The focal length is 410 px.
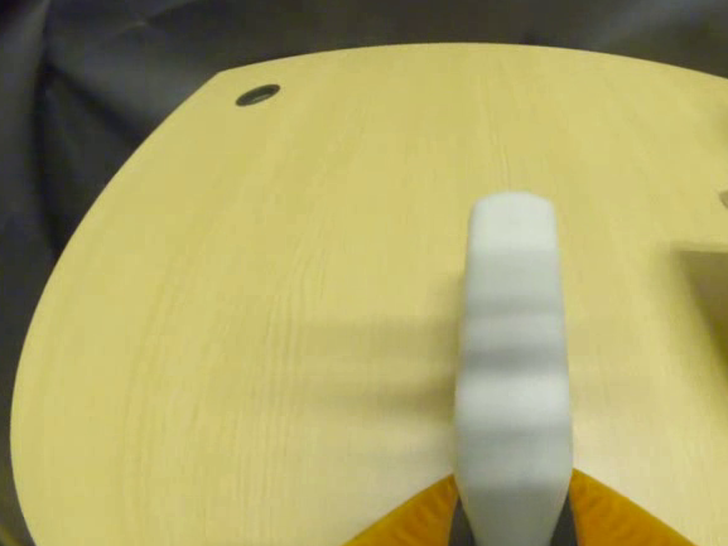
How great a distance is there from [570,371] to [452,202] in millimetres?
145

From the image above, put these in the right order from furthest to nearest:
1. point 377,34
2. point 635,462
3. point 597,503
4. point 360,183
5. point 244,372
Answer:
point 377,34, point 360,183, point 244,372, point 635,462, point 597,503

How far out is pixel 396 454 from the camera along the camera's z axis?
0.164 m

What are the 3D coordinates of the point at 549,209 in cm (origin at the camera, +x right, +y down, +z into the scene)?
(7.3, -3.0, 14.7)

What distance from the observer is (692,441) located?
0.127 m

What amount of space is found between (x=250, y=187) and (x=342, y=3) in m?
0.357

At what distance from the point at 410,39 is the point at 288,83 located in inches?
7.33

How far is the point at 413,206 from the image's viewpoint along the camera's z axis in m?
0.261

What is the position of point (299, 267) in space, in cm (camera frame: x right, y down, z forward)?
(-4.0, -0.4, 24.5)

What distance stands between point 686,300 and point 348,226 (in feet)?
0.709

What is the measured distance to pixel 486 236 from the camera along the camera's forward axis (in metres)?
0.144

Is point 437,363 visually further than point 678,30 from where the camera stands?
No

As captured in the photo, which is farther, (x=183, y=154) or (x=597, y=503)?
(x=183, y=154)

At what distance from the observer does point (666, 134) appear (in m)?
0.278

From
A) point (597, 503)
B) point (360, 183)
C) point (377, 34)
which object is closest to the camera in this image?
point (597, 503)

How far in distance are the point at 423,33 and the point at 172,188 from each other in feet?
1.282

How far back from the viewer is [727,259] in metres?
0.185

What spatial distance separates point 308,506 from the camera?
15.6cm

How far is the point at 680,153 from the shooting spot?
0.847 ft

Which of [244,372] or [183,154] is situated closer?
[244,372]

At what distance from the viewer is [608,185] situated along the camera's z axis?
244mm

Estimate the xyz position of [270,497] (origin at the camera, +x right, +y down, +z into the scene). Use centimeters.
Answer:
(-5.4, 11.5, 16.2)

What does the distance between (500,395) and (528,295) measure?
0.129 ft
